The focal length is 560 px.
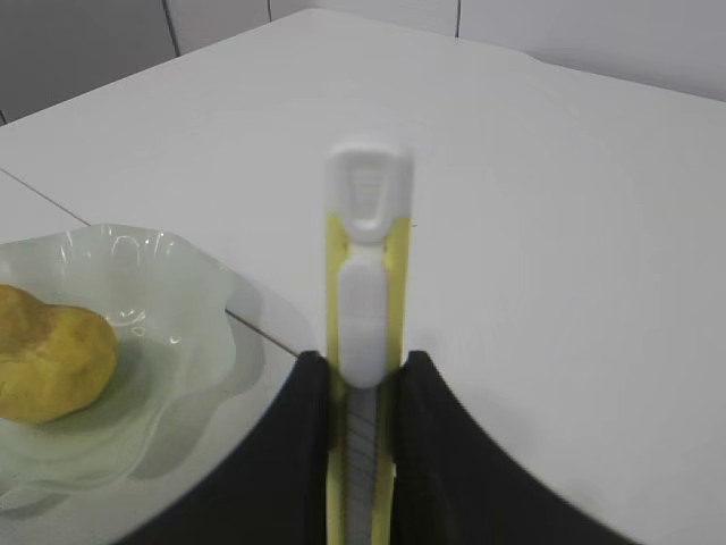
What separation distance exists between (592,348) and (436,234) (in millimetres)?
158

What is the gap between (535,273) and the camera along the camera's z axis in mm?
434

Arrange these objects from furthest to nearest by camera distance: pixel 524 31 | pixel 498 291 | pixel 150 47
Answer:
pixel 150 47, pixel 524 31, pixel 498 291

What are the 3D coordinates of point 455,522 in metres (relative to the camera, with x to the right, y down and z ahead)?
(0.010, 0.030, 0.062)

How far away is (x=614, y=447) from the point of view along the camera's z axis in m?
0.32

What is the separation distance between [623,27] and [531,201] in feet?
1.14

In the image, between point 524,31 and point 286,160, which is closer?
point 286,160

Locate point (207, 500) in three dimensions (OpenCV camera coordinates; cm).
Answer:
(-1.9, 3.0, 6.8)

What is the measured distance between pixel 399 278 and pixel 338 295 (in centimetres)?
1.1

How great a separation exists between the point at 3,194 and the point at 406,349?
1.441 feet

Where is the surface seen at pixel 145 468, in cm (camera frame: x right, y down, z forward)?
(-12.4, 12.3, 31.8)

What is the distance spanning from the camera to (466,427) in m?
0.09

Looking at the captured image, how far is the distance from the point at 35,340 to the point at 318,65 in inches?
22.99

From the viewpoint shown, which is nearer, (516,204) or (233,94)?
(516,204)

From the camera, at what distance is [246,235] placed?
486 millimetres

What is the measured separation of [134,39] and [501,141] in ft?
3.23

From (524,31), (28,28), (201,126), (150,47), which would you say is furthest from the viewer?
(150,47)

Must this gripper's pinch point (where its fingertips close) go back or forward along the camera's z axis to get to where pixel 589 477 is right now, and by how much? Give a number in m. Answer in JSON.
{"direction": "forward", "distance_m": 0.184}

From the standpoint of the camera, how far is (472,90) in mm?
702

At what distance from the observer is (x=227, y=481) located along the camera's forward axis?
0.07 m

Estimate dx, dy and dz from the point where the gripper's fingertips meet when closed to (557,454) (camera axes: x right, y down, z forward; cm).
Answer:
(10.9, 8.9, 19.4)

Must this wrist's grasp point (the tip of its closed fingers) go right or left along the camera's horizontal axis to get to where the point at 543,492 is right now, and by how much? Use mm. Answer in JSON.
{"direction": "right", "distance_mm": 23}

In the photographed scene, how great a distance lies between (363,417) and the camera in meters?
0.11

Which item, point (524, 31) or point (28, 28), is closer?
point (524, 31)

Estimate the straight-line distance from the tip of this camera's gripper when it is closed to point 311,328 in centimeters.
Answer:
28.1

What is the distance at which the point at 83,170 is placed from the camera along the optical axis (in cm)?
58.4

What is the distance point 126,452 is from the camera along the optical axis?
323 millimetres
